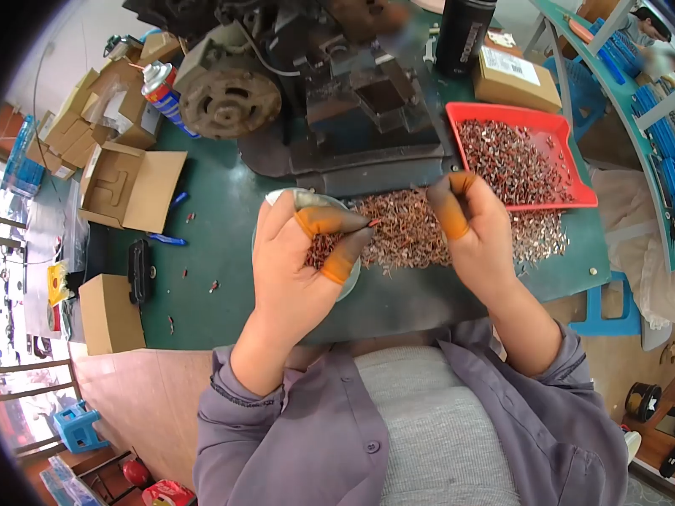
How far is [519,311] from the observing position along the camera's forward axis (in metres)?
0.196

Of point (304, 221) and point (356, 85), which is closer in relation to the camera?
point (304, 221)

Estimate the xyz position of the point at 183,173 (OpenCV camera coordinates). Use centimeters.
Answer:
(-28.8, -14.9, 40.3)

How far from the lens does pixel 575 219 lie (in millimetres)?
282

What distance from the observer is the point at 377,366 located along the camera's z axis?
0.942 ft

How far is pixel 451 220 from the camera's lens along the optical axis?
0.192 meters

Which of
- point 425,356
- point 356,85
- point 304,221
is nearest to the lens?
point 304,221

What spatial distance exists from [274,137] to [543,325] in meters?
0.418

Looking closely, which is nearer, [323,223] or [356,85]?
[323,223]

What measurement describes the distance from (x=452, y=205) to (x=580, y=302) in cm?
130.0

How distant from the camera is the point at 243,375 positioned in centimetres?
22.6

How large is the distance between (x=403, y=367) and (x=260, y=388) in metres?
0.163

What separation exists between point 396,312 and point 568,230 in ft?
1.065

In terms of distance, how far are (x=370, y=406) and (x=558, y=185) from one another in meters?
0.415

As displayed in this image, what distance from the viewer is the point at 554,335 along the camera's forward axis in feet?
0.655

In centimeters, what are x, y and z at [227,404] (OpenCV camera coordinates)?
(-12.3, 15.8, 22.5)

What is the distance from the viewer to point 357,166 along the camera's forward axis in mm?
313

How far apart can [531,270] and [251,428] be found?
1.358ft

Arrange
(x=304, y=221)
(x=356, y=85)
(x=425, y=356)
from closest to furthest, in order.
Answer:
1. (x=304, y=221)
2. (x=356, y=85)
3. (x=425, y=356)

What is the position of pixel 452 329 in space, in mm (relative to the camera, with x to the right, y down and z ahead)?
(181, 121, 371)

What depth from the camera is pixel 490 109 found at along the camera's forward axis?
1.026ft

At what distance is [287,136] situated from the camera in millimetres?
336
